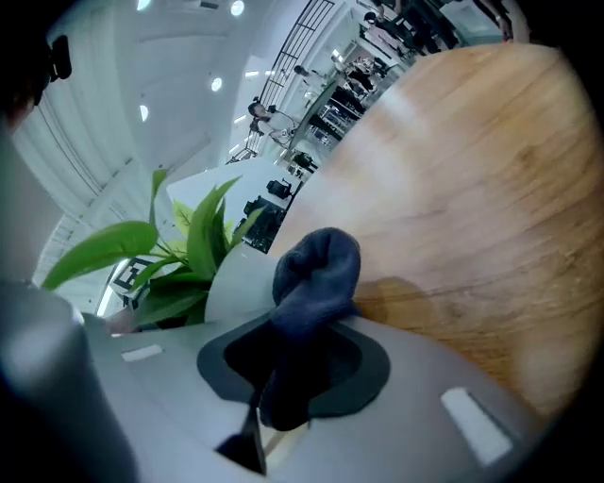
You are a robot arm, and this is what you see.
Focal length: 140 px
Taking the surface at (x=269, y=325) as the reference, how far behind it is the surface at (x=208, y=176) in depth?
about 381.8 centimeters
Does the gap between the lens and the dark blue-grey cloth at (x=316, y=274) exceed 5 centimeters? Return a boolean.
true
How much distance separates the camera from the surface at (x=212, y=124)?
about 548.4 centimeters
Please tell me the depth of the surface at (x=426, y=174) as seen from the camera.
about 11.4 centimeters
For the surface at (x=334, y=189) and the surface at (x=335, y=297), which is farther from the camera?
the surface at (x=334, y=189)
